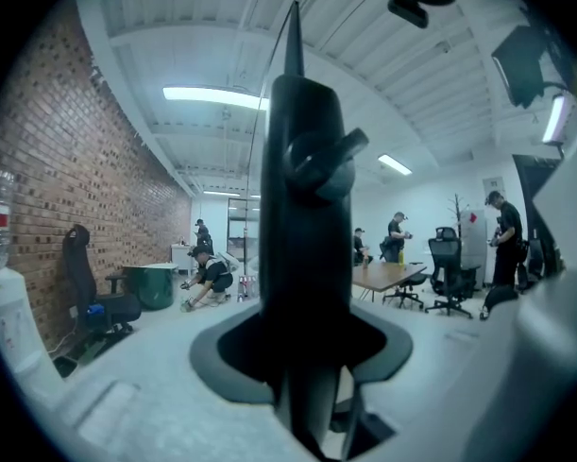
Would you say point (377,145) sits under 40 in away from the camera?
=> no
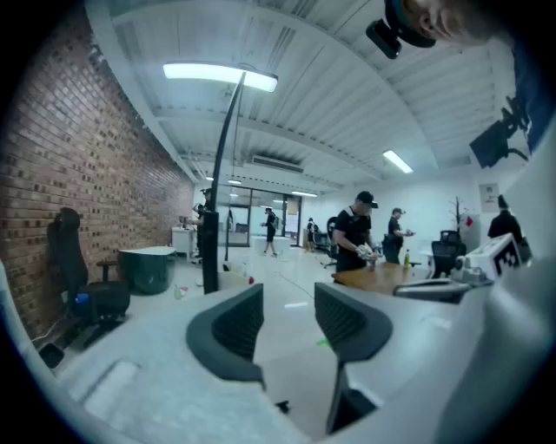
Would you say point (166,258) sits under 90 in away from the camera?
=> yes
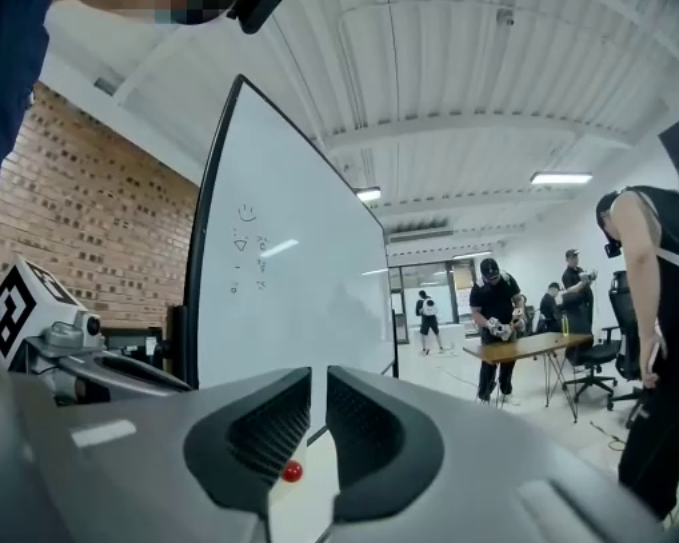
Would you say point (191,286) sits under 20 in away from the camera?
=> yes
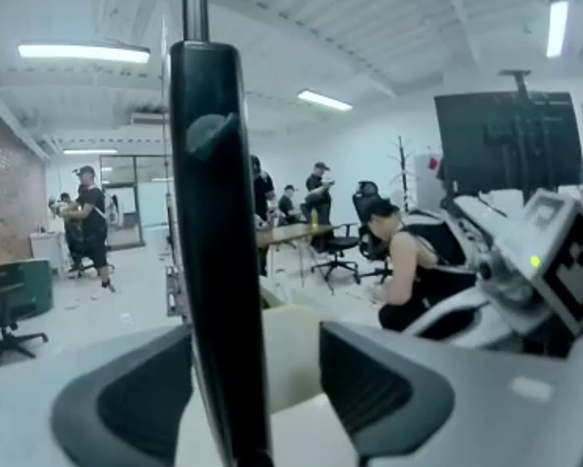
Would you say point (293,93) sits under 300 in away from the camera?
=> yes
